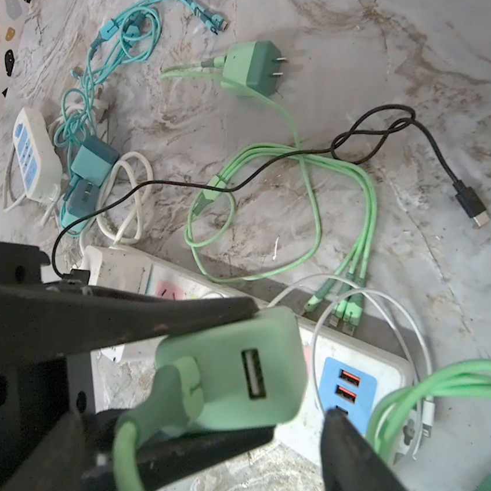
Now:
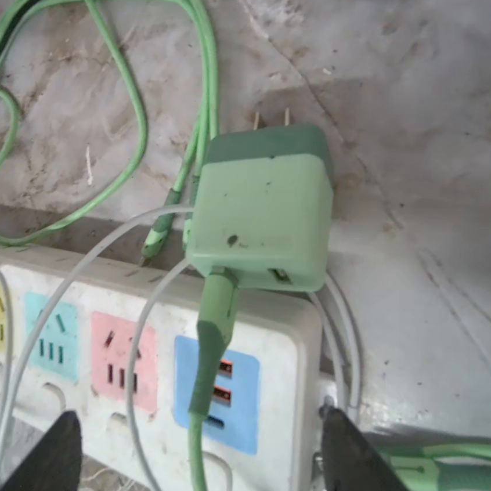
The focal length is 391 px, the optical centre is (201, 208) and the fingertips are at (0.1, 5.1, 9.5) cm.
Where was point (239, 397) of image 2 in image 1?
[362, 398]
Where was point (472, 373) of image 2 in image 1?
out of view
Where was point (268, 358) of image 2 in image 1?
[382, 380]
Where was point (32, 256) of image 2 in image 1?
[233, 292]
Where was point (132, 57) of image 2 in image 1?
[319, 197]
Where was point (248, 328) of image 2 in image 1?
[374, 361]
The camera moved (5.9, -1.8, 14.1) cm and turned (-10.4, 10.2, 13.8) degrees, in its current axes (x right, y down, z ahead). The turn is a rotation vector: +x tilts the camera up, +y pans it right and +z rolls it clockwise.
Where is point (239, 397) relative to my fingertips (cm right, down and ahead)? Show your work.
In image 1: (362, 398)
Lens distortion: small, but non-square pixels can throw off triangulation
Depth ≈ 13.4 cm
Right of the camera ≈ 1.3 cm
Down from the camera ≈ 6.0 cm
From the fingertips = (right, down, depth) - fingertips = (1.3, 6.0, 13.4) - (0.1, 5.1, 9.5) = (1.2, 0.9, 3.9) cm
Between the fingers? no
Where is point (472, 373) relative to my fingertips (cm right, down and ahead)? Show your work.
In image 1: out of view, so can't triangulate
Depth ≈ 12.7 cm
Right of the camera ≈ 8.9 cm
Down from the camera ≈ 5.0 cm
From the fingertips = (right, down, depth) - fingertips = (8.9, 5.0, 12.7) - (0.1, 5.1, 9.5) = (8.8, -0.1, 3.2) cm
Between the fingers? no
